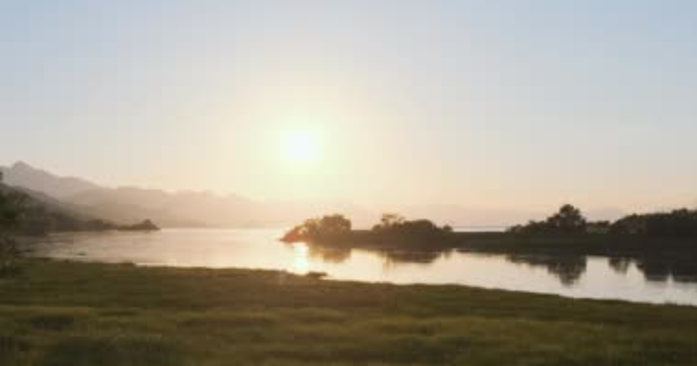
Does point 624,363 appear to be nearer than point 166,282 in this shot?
Yes

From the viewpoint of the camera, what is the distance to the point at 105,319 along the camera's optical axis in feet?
98.0

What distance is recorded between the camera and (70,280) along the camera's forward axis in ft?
173

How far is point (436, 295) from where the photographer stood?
4865cm

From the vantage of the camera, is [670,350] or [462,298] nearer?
[670,350]

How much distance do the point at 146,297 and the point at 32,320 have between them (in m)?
13.4

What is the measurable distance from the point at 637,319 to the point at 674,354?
39.8 feet

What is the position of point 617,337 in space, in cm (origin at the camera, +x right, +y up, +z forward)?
(1099, -639, 2865)

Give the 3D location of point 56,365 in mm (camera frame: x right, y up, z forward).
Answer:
(-8785, -5467, 19545)

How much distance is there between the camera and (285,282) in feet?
184

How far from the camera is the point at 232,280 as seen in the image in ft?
182

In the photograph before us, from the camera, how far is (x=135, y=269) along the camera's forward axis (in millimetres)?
67100

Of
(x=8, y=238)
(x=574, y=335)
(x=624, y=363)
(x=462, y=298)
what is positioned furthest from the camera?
(x=462, y=298)

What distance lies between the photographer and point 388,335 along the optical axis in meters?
27.7

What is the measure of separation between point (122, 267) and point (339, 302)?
35477 millimetres

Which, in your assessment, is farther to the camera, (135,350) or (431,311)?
(431,311)

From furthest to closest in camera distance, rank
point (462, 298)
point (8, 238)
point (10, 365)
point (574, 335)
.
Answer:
point (462, 298) > point (574, 335) > point (10, 365) > point (8, 238)

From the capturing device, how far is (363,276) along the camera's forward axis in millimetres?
79793

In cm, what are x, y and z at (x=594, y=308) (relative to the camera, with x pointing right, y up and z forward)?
(1506, -773, 4275)

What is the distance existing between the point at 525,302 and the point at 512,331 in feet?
53.2

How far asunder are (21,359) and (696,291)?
6288cm

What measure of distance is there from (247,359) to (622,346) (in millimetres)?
14211

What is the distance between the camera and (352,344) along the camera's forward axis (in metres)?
25.2
